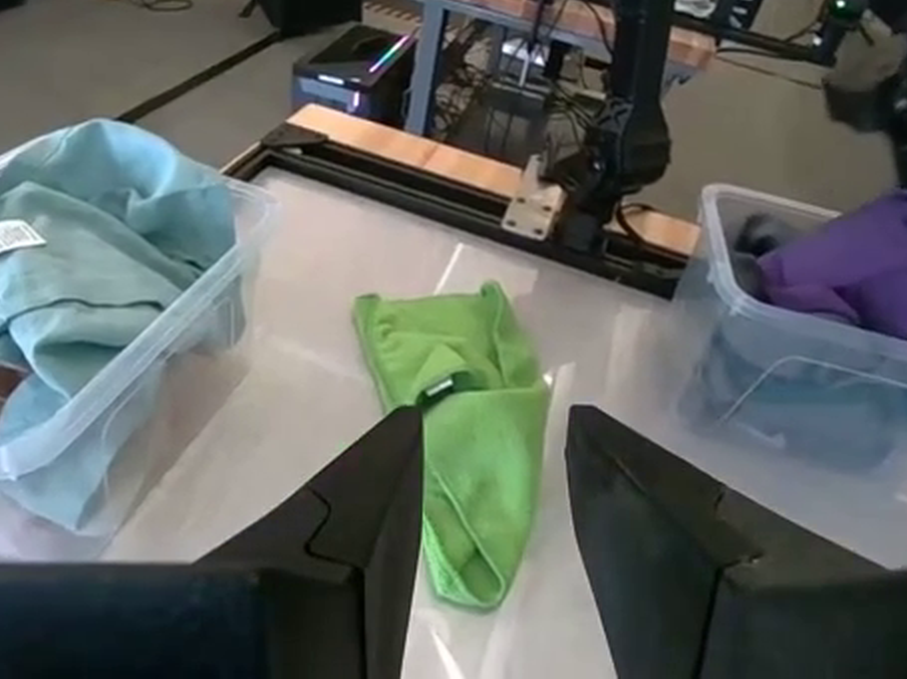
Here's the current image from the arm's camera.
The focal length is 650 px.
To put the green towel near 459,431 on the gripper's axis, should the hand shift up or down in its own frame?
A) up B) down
B)
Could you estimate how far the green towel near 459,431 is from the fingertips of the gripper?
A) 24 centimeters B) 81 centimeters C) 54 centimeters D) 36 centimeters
D)
